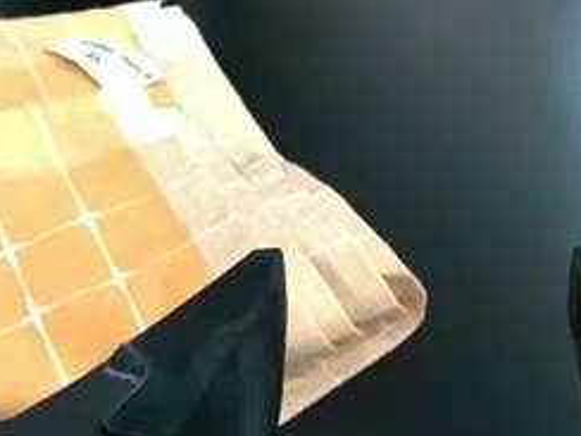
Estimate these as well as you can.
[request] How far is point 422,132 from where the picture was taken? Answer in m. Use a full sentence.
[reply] Point 422,132 is at a depth of 0.400 meters.
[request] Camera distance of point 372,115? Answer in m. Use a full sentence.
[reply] The z-distance from the camera to point 372,115 is 0.403 meters.
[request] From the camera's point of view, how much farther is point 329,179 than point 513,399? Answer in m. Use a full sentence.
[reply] The camera's distance to point 329,179 is greater than its distance to point 513,399 by 0.062 meters.
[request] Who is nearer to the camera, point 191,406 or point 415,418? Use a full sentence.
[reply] Point 191,406 and point 415,418 differ in depth, and the closer of them is point 191,406.
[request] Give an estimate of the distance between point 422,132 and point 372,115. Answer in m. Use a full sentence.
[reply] The distance separating point 422,132 and point 372,115 is roughly 0.027 meters.
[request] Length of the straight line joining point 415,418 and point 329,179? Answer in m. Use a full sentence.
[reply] In the real scene, point 415,418 and point 329,179 are separated by 0.121 meters, point to point.
